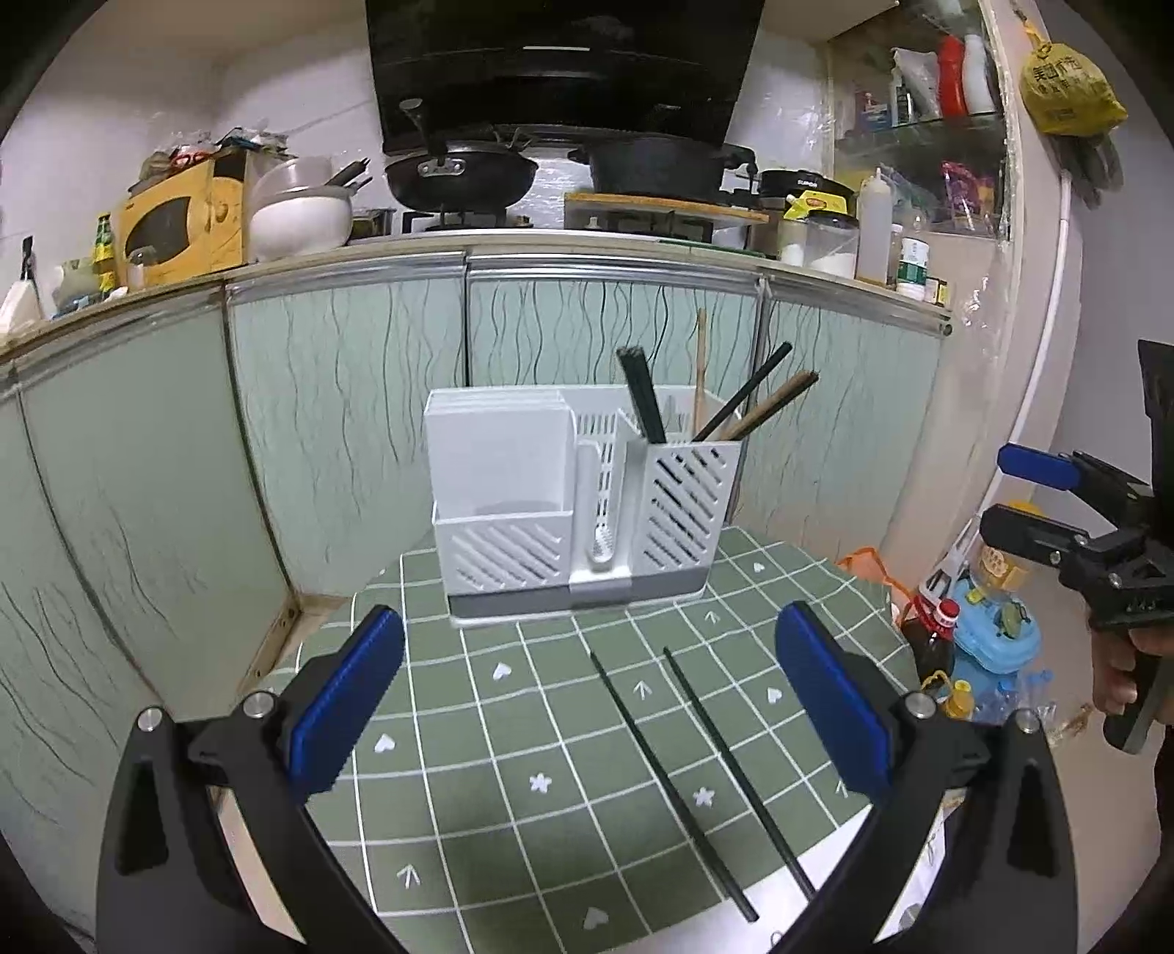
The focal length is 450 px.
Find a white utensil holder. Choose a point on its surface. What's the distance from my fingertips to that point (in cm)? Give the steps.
Where the fingertips would meet: at (585, 603), depth ~ 13.1 cm
White utensil holder: at (642, 528), depth ~ 35.5 cm
Ahead = object depth - fingertip depth = 35.5 - 13.1 = 22.4 cm
Right of the fingertips ~ 4.5 cm
Down from the fingertips ~ -0.2 cm
Straight-line distance = sqrt(ahead**2 + right**2 + down**2) = sqrt(22.4**2 + 4.5**2 + (-0.2)**2) = 22.8 cm
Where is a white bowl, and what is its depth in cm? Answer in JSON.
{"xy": [303, 223], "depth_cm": 51.1}
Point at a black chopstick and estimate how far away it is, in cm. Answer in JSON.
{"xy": [698, 839], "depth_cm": 20.9}
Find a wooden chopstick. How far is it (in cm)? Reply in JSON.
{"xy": [805, 379], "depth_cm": 28.8}
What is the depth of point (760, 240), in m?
0.92
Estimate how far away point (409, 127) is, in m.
0.81
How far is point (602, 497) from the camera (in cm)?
33.7
